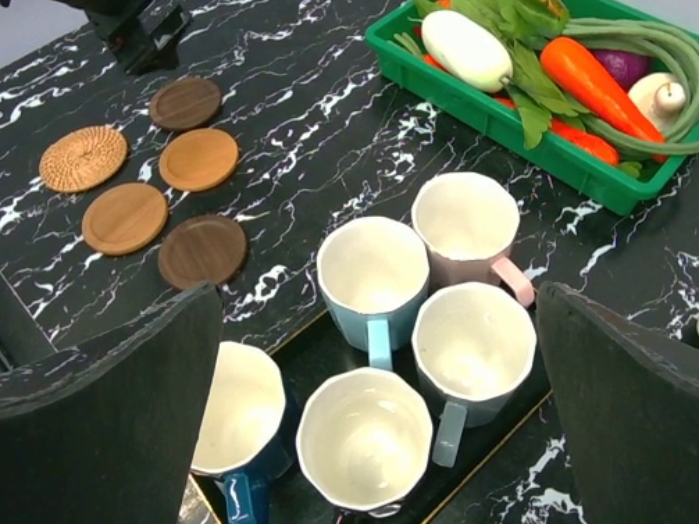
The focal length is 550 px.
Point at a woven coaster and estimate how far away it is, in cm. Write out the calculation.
Position in the image: (84, 157)
Edge pixels: (43, 182), (124, 136)
Span in the image = sqrt((124 - 43)^2 + (182 - 136)^2) = 93 px
True span: about 10.2 cm
Distance from the camera = focal length * true span / span in the image = 550 * 10.2 / 93 = 60.3 cm
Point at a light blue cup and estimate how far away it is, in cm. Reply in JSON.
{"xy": [371, 268], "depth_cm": 42.7}
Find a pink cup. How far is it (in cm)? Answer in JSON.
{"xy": [466, 224], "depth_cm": 44.5}
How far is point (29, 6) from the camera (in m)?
0.749
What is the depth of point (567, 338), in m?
0.124
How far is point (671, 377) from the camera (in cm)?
8.2
